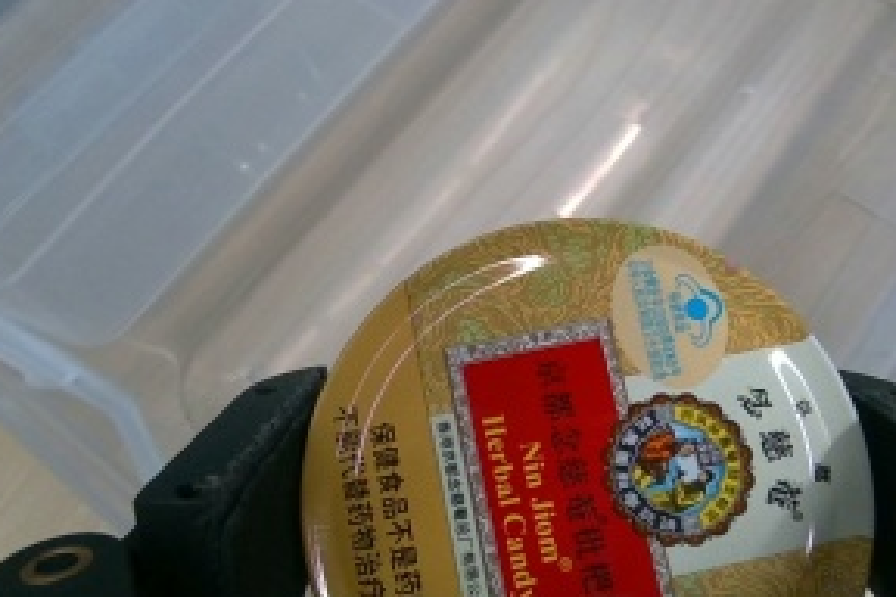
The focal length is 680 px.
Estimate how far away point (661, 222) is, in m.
0.257
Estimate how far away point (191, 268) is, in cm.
26.0
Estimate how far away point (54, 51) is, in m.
0.295
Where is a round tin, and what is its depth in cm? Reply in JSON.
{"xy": [589, 471], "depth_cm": 7.8}
